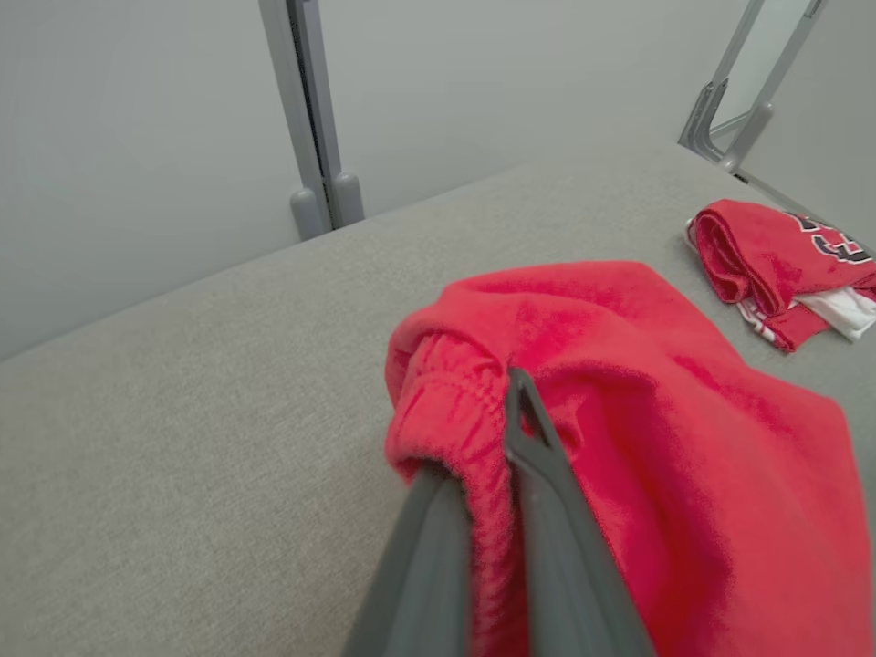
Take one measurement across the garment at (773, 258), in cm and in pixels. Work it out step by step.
Actual size ≈ 18.6 cm
Opposite edges: (711, 203), (860, 334)
Size in the image = √((860 - 711)² + (334 - 203)²) = 198 px
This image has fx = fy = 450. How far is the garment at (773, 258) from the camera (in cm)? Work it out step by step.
Depth = focal length × actual size / size in the image = 450 × 18.6 / 198 = 42.3 cm
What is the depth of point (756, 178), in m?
1.098
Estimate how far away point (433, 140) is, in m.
0.740
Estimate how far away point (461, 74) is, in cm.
68.1
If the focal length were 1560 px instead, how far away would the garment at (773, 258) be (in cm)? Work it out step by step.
Depth = focal length × actual size / size in the image = 1560 × 18.6 / 198 = 146.5 cm
